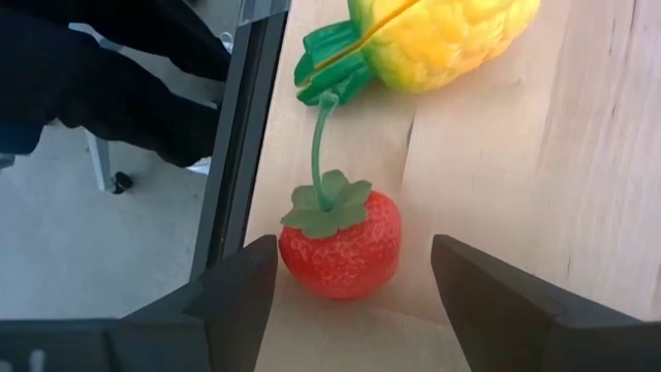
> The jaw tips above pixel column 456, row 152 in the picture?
No.
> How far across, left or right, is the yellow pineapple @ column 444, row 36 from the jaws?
Right by 2.2cm.
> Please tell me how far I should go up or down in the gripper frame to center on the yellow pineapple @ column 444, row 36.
Up by 6.3cm.
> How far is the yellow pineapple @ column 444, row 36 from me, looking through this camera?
9.2cm.
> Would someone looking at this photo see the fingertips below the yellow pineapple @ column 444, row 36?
Yes.
